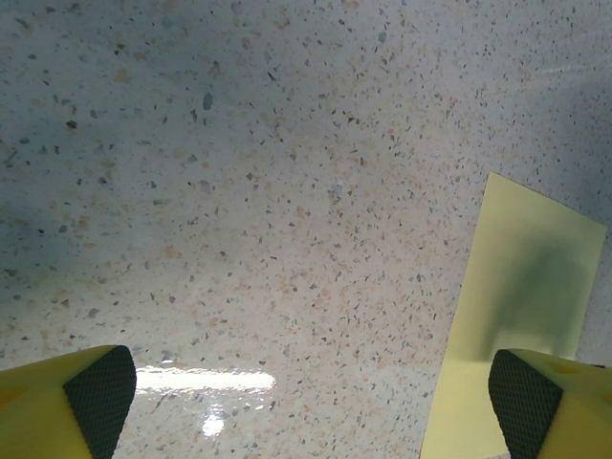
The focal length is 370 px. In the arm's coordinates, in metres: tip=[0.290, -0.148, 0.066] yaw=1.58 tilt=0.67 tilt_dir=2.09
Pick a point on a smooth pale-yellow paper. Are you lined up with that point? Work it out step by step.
Smooth pale-yellow paper: pixel (536, 249)
Spot straight below the gripper: (225, 299)
Error right in the picture ≈ 0.223 m
Error up in the picture ≈ -0.007 m (measured parallel to the ground, though from here the point appears above the landing spot)
Picture right, in the arm's axes = (cos(yaw), sin(yaw)) = (cos(1.58), sin(1.58)) = (-0.009, 1.000)
Picture up, in the arm's axes = (-sin(yaw), cos(yaw)) = (-1.000, -0.009)
Move = error right · picture right + error up · picture up = 0.223 · (-0.009, 1.000) + (-0.007) · (-1.000, -0.009) = (0.005, 0.223) m
Goal = tip + move = (0.290, -0.148) + (0.005, 0.223) = (0.295, 0.075) m
Distance to move = √(0.005² + 0.223²) = 0.223 m
Lined up (within 0.02 m)? 0.223 ≥ 0.02, so no
